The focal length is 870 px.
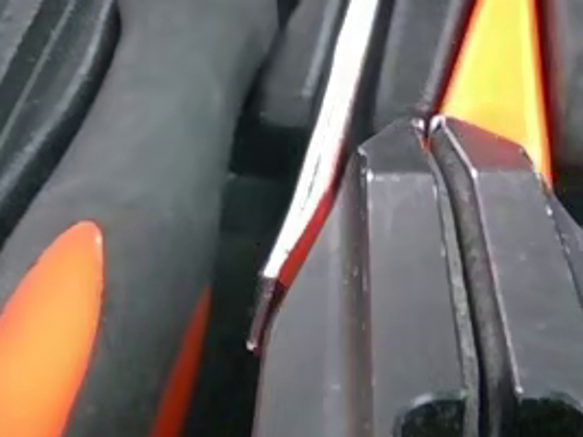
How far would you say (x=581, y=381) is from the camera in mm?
80

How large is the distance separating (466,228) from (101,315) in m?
0.048

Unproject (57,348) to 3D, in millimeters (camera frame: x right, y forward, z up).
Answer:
(-23, 90, -13)

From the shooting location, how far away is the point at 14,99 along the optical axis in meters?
0.109

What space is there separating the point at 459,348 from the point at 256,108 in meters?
0.046

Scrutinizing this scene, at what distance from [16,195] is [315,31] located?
4.5cm

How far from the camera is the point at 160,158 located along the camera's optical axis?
0.332ft

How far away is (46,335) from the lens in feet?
0.297

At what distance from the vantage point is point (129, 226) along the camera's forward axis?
0.096 meters

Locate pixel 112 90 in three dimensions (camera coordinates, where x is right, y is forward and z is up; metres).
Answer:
(-0.022, 0.108, 0.016)

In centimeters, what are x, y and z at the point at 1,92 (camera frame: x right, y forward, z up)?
(-3.6, 10.7, 1.6)

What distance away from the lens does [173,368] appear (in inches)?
3.70

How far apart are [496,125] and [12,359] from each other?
0.062m

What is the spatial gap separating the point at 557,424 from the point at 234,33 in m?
0.063

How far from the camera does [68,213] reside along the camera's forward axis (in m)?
0.097

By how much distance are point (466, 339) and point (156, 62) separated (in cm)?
5.2

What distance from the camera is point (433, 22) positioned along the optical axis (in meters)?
0.118

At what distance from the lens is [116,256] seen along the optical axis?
9.5cm
